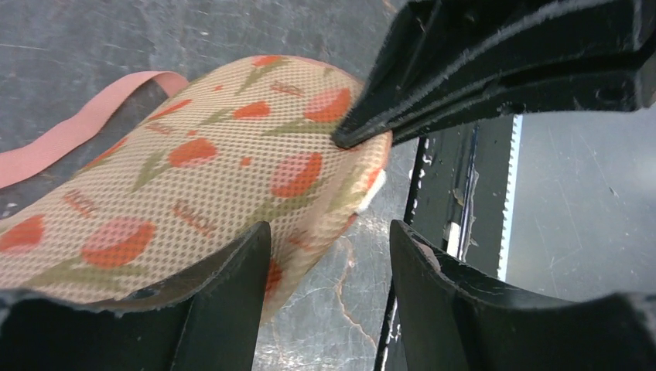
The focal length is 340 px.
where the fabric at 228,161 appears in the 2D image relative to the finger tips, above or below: above
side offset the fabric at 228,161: left 4.9 cm
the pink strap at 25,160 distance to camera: 22.1 cm
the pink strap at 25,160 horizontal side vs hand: left
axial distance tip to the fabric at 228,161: 3.4 cm
